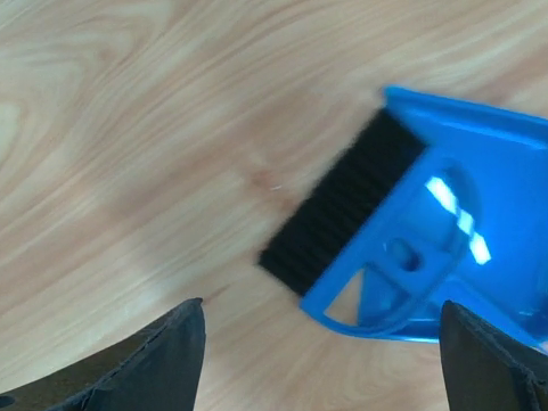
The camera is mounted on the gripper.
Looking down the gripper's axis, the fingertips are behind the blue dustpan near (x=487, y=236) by 9 centimeters.
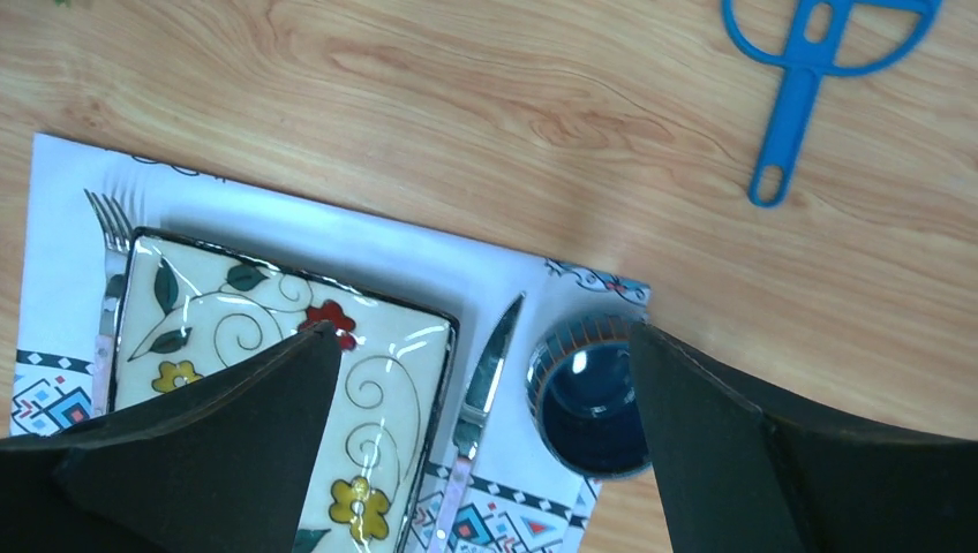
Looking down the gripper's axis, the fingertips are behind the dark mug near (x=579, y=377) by 7 centimeters.
